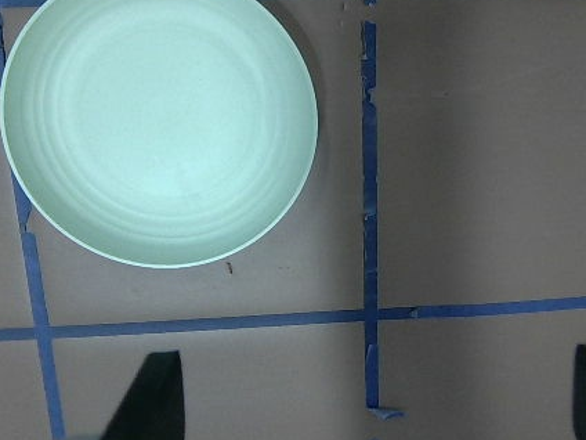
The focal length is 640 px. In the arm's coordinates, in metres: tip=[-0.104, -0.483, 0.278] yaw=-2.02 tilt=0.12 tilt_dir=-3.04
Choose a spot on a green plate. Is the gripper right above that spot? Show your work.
Green plate: at (159, 107)
Spot straight below the gripper: (319, 132)
Gap right in the picture ≈ -0.106 m
Gap up in the picture ≈ 0.021 m
Picture right, in the arm's axes = (cos(yaw), sin(yaw)) = (cos(-2.02), sin(-2.02)) = (-0.434, -0.901)
Picture up, in the arm's axes = (-sin(yaw), cos(yaw)) = (0.901, -0.434)
Move = gap right × picture right + gap up × picture up = -0.106 × (-0.434, -0.901) + 0.021 × (0.901, -0.434) = (0.065, 0.086) m
Goal = tip + move = (-0.104, -0.483) + (0.065, 0.086) = (-0.039, -0.397) m
Length of the move = √(0.065² + 0.086²) = 0.108 m
Lined up (within 0.02 m)? 0.108 ≥ 0.02, so no
